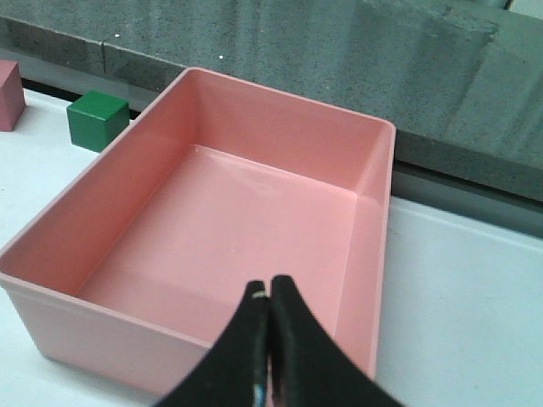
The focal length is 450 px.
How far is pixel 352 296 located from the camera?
379mm

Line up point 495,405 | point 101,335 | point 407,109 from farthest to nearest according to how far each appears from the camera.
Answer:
1. point 407,109
2. point 495,405
3. point 101,335

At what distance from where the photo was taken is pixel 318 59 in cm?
60.0

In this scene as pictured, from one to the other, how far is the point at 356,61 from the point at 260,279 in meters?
0.35

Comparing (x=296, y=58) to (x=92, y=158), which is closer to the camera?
(x=92, y=158)

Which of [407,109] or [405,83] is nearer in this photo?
[407,109]

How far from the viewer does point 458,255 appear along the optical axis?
0.50m

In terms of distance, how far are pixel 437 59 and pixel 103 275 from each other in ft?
1.83

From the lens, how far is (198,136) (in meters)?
0.55

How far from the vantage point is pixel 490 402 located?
0.38m

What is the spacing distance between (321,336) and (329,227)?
1.352 ft

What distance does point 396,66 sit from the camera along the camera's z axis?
0.63m

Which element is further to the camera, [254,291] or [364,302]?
[364,302]

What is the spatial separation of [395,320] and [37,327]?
0.30 metres

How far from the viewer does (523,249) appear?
531 mm

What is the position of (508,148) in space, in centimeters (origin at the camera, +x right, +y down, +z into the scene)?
(26.6, -6.2, 51.2)

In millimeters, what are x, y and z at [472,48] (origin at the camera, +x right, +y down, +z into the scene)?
(328, -252, 737)

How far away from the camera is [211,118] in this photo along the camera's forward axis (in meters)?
0.53

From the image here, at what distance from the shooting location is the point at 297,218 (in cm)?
49.4

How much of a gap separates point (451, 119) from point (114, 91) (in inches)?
16.27

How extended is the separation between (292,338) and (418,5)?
913 mm

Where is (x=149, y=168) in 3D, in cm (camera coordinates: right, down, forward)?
(-12.2, -3.5, 45.2)

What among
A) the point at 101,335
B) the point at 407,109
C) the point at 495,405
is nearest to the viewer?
the point at 101,335
